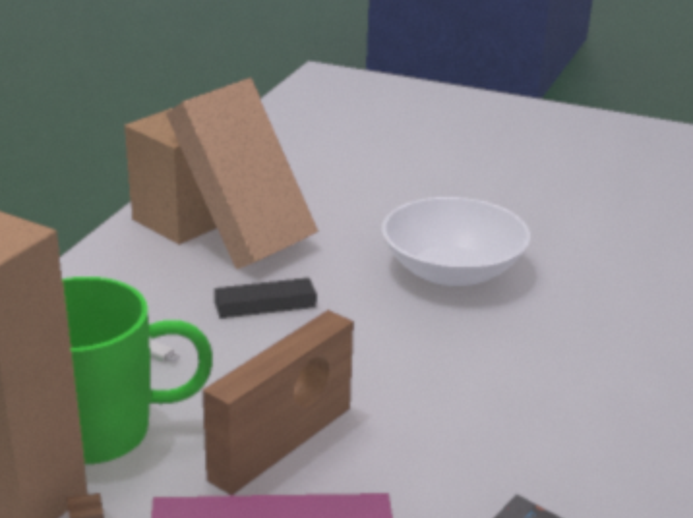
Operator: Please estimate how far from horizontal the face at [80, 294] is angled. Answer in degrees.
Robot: 90°
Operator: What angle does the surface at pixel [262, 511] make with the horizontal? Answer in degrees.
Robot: 0°
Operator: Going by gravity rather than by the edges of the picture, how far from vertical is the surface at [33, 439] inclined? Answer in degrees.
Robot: 0°
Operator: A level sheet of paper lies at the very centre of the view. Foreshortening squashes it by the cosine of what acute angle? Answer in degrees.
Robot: 60°
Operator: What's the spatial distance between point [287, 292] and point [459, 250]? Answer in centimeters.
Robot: 16.5 centimeters
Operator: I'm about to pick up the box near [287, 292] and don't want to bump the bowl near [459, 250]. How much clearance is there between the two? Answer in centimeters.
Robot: 6.7 centimeters
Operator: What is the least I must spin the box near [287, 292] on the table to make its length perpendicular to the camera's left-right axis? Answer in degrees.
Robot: 74°
